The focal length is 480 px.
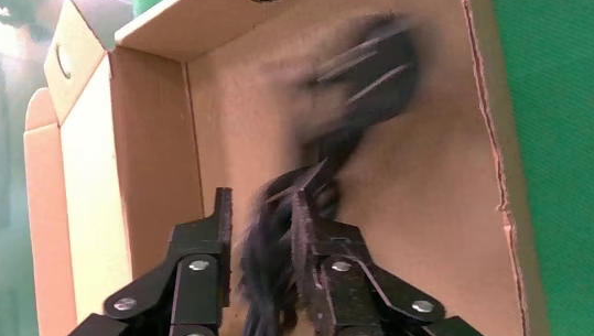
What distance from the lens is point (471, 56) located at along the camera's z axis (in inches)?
7.97

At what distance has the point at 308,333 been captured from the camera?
243 mm

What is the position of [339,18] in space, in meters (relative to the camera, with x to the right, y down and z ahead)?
(0.019, -0.070, 0.235)

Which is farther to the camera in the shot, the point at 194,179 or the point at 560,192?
the point at 194,179

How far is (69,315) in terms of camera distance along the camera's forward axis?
362 millimetres

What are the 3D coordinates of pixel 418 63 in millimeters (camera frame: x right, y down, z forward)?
(50, -44, 214)

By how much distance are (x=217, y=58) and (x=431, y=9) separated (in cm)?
12.3

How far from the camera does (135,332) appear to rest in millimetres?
99

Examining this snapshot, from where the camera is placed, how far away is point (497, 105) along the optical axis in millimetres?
186

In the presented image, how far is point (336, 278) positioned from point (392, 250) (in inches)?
4.13

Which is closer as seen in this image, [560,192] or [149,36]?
[560,192]

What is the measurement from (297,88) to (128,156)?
0.10 meters

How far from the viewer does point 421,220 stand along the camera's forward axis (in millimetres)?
211

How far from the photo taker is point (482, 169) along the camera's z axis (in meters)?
0.20

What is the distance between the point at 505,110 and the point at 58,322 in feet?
1.17

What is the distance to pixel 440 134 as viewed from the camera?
20.8 cm

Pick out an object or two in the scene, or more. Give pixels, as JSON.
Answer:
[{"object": "blurred power cord", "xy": [367, 64]}]
